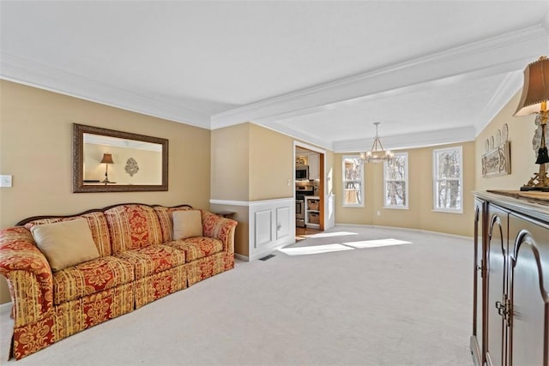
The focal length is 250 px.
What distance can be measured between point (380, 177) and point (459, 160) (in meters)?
1.84

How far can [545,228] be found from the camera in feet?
2.40

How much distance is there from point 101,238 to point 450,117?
5934 mm

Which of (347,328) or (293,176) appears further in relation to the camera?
(293,176)

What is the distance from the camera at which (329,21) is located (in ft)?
6.35

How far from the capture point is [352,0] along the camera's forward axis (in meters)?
1.71

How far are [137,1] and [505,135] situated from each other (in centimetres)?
431

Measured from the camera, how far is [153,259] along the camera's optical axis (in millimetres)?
2762

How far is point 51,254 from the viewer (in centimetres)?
226

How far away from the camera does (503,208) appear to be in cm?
113

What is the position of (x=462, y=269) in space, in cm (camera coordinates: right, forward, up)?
(276, 364, -127)

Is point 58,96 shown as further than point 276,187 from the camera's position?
No

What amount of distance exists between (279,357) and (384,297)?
1509mm

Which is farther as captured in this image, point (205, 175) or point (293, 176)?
point (293, 176)

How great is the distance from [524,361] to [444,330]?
61.7 inches

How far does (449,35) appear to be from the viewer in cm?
211

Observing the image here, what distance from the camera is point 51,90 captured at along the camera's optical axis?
2793 mm

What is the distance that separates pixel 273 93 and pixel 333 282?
8.69 ft

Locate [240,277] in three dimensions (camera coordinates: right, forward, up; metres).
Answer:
(-0.46, 3.38, -1.28)

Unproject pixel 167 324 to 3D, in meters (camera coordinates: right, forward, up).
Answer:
(-0.97, 2.25, -1.28)

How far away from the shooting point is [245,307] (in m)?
2.55

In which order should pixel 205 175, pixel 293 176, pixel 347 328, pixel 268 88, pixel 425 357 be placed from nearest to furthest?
pixel 425 357, pixel 347 328, pixel 268 88, pixel 205 175, pixel 293 176

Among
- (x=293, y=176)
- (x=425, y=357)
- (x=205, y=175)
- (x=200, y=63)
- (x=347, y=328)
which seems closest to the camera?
(x=425, y=357)
